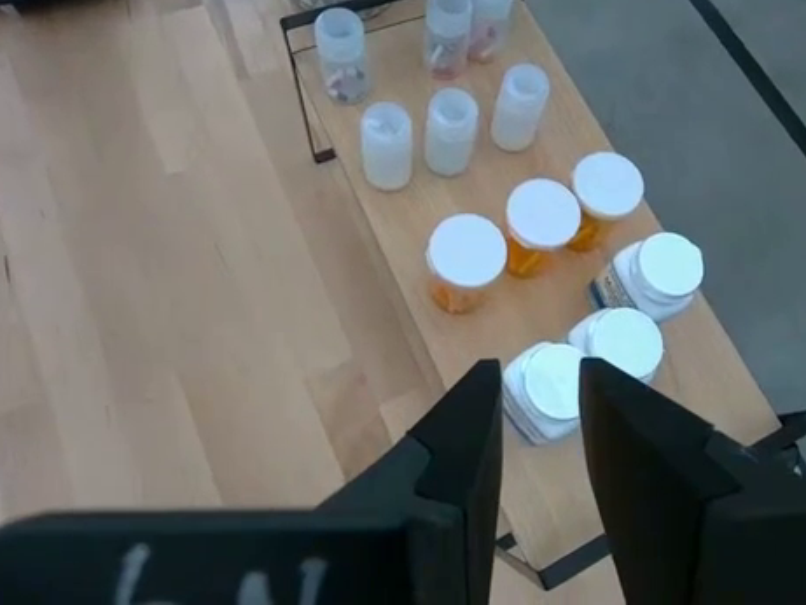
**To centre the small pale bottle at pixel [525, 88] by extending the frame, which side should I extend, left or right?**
right

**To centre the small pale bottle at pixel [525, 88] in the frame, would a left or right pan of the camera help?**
right

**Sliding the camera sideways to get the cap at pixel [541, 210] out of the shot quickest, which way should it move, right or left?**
left

